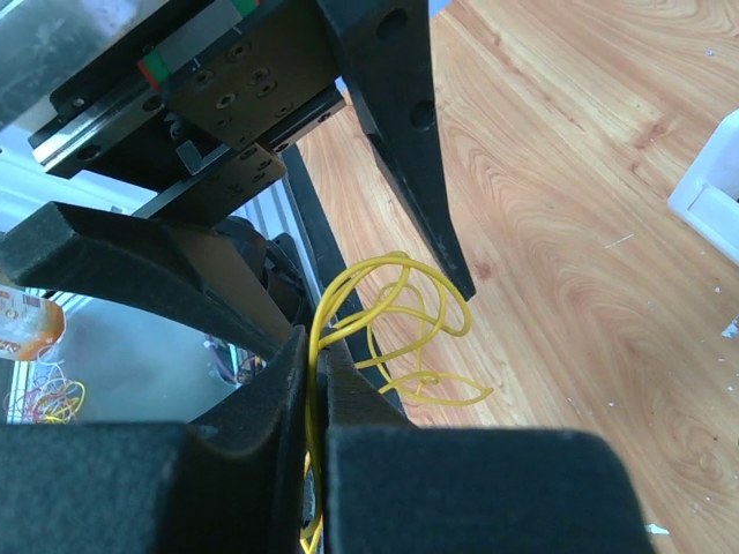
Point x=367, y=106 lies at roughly 12.5 centimeters from the camera.
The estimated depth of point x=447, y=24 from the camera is 59.3 centimeters.
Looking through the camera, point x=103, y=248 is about 11.6 centimeters away.
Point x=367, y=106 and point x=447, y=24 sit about 54.2 centimeters from each other.
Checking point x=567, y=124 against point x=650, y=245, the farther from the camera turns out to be point x=567, y=124.
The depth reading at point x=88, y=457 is 3.1 centimeters.
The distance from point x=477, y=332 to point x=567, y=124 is 20.6 centimeters.
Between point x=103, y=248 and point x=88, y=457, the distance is 9.9 centimeters.
